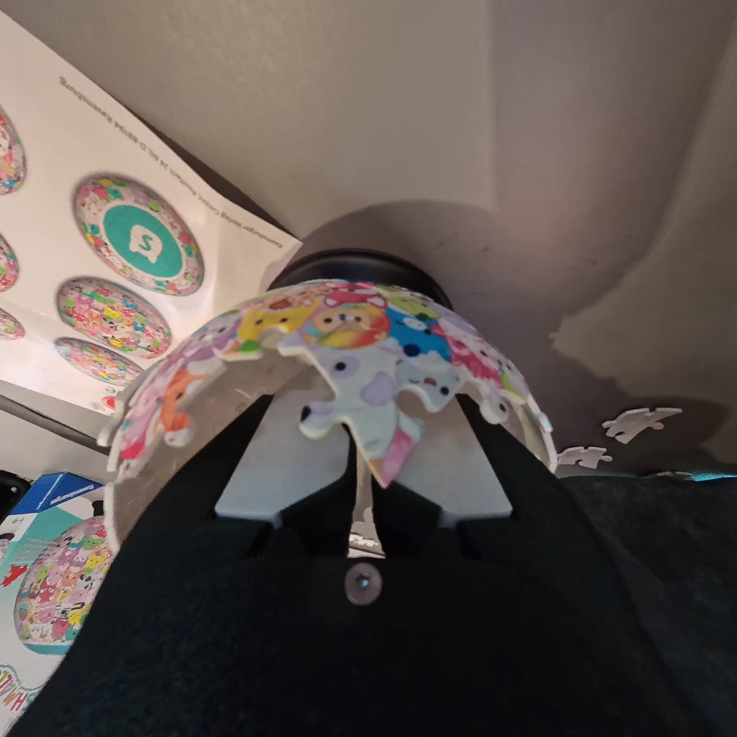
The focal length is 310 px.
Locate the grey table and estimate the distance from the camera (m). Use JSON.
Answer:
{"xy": [599, 376], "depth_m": 0.161}

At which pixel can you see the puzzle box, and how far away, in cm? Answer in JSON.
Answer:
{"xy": [52, 558], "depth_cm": 29.5}

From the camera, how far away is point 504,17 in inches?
2.78

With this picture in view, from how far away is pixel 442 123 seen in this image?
8.6cm

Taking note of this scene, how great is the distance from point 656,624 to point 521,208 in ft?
0.757

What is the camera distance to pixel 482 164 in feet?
0.303

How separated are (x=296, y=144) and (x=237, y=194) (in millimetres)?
27

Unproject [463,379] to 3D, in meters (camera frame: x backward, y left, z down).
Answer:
(-0.058, -0.018, 0.002)

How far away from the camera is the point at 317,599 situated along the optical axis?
47mm

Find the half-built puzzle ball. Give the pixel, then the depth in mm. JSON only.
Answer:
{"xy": [359, 331], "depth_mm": 60}

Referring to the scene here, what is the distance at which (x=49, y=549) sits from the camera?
0.967 feet

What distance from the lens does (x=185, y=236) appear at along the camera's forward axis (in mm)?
113

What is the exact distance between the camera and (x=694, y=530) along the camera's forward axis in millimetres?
197

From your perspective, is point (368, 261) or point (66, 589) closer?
point (368, 261)

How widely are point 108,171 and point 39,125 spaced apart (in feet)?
0.058

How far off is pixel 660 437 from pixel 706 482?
65mm

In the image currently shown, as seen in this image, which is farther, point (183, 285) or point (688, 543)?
point (688, 543)

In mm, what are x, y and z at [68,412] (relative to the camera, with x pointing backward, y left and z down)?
(-223, 217, 32)

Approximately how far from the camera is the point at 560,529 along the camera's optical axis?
2.37 inches

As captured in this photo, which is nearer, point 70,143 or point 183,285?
point 70,143
